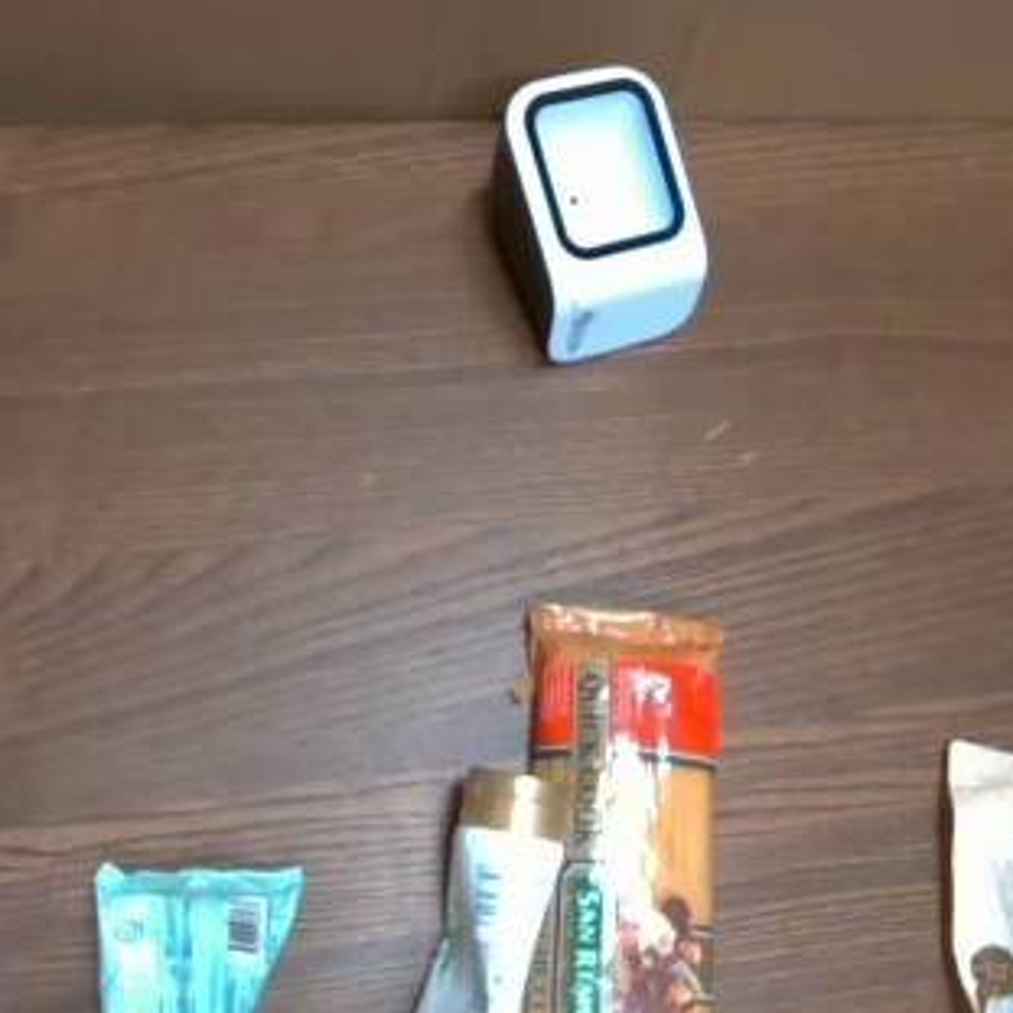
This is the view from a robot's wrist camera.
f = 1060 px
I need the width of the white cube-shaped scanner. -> approx. 10.0cm
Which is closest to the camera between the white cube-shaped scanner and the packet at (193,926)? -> the packet
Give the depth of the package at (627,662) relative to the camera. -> approx. 50.4cm
